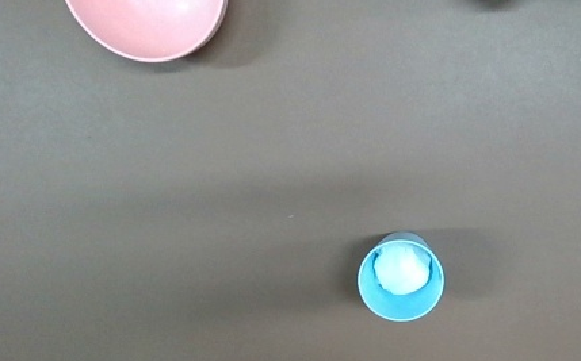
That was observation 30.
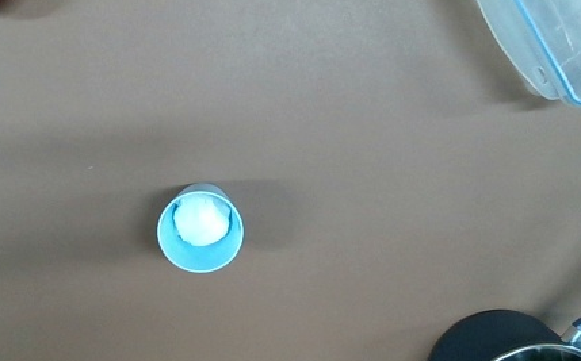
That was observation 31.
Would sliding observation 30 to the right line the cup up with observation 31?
no

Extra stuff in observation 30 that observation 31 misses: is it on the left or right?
left

